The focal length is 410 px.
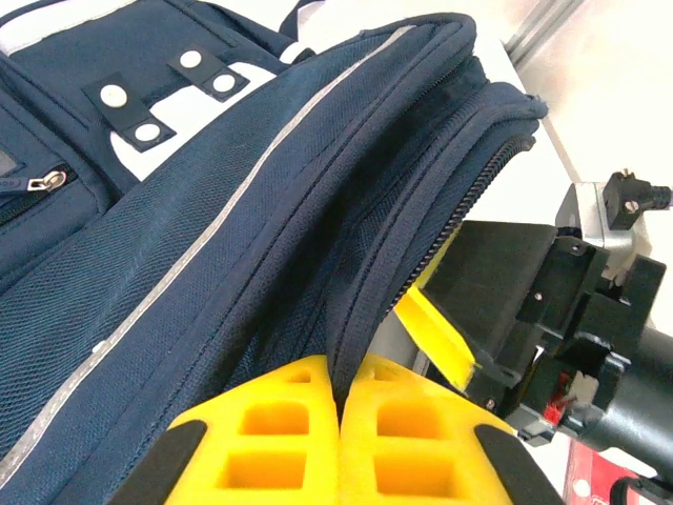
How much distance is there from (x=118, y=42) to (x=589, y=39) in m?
0.592

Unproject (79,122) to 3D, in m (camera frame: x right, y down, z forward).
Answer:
(-0.146, -0.073, 0.233)

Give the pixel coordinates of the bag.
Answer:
[209,211]

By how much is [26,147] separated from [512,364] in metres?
0.259

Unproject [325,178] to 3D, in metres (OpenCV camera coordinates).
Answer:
(-0.002, -0.018, 0.104)

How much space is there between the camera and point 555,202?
51.2 cm

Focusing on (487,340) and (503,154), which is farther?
(487,340)

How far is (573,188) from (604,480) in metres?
0.292

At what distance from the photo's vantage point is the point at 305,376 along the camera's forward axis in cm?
8.1

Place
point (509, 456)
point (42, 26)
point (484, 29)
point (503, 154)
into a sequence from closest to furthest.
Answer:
point (509, 456)
point (503, 154)
point (42, 26)
point (484, 29)

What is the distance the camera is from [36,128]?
0.226 m

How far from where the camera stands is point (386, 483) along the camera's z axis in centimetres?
5.9

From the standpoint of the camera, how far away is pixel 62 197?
213mm

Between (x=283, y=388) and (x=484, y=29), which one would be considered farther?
(x=484, y=29)

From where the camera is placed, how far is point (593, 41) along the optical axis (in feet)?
1.815

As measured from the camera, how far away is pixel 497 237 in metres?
0.163

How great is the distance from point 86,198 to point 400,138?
0.178 meters

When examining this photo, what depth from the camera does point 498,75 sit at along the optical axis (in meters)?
0.595
